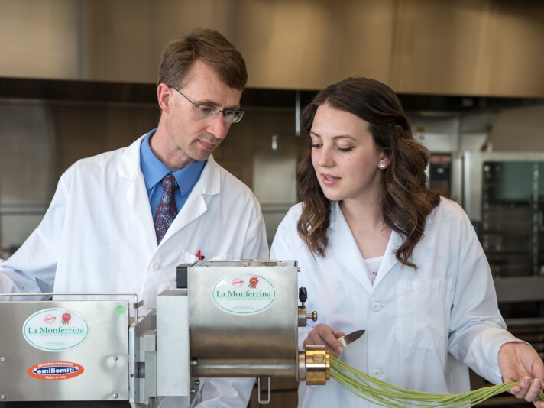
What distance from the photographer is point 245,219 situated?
1.86m

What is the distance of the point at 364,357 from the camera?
161cm

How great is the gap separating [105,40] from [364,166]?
2.26 metres

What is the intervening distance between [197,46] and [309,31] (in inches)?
82.4

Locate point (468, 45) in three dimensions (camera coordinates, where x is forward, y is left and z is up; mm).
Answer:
(3945, -1250, 1007)

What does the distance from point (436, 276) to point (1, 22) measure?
273 cm

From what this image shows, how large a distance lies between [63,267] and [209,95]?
64 cm

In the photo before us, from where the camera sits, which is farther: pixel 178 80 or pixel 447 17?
pixel 447 17

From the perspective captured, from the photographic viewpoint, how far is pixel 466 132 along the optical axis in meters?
4.56

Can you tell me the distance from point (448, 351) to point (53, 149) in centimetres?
306

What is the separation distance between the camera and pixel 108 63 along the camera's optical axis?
11.1 feet

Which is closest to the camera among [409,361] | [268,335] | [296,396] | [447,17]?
[268,335]

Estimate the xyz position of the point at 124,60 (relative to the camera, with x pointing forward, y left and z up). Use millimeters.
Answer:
(3401, 812, 791)

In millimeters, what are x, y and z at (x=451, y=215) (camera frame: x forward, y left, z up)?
(1703, -494, -30)

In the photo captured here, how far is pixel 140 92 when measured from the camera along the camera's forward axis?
12.3ft

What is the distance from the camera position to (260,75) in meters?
3.62

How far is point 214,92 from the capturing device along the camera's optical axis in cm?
170

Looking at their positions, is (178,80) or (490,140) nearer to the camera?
(178,80)

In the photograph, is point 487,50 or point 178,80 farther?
point 487,50

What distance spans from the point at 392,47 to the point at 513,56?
2.80 ft

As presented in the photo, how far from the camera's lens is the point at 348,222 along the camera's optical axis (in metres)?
1.75

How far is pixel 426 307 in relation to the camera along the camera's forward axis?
161 cm

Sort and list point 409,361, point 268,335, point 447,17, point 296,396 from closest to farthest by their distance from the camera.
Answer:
point 268,335
point 409,361
point 296,396
point 447,17
